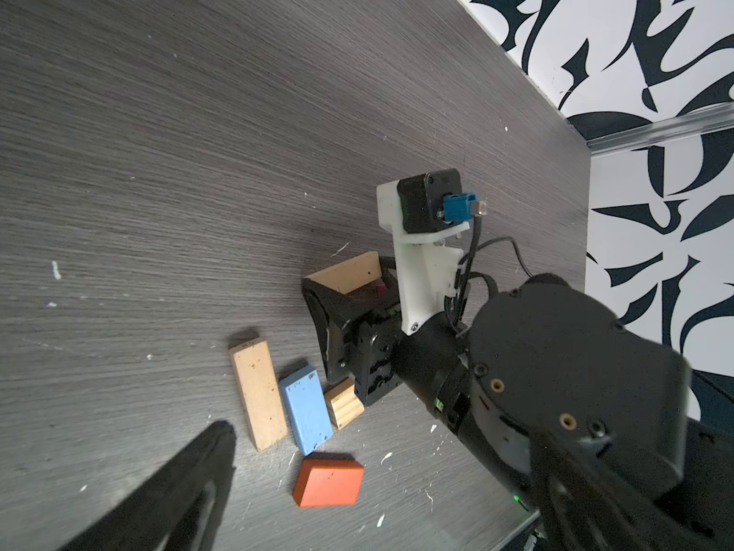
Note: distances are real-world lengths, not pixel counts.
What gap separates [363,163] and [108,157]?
0.641 feet

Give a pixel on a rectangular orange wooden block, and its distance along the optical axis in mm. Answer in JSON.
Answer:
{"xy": [330, 479], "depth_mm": 277}

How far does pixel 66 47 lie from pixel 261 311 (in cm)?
18.6

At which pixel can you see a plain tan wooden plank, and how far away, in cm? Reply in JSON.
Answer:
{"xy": [346, 274], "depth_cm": 28.1}

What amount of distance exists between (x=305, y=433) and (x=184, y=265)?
15.5cm

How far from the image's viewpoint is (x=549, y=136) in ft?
1.878

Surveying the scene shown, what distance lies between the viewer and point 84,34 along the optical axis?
0.594ft

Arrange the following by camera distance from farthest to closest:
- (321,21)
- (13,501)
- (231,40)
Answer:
(321,21) > (231,40) > (13,501)

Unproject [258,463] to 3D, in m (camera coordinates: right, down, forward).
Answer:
(-0.085, 0.139, 0.254)

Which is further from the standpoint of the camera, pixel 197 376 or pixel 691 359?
pixel 691 359

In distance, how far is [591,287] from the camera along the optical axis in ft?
2.446

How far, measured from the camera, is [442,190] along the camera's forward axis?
172mm

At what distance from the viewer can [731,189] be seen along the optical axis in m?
0.570

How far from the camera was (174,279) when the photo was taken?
0.214 m

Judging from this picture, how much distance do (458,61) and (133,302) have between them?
0.436m

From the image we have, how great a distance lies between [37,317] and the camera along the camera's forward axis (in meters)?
0.177

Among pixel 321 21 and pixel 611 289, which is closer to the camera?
pixel 321 21

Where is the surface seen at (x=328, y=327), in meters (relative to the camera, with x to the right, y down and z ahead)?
(-0.025, 0.033, 0.214)

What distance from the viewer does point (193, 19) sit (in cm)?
21.3
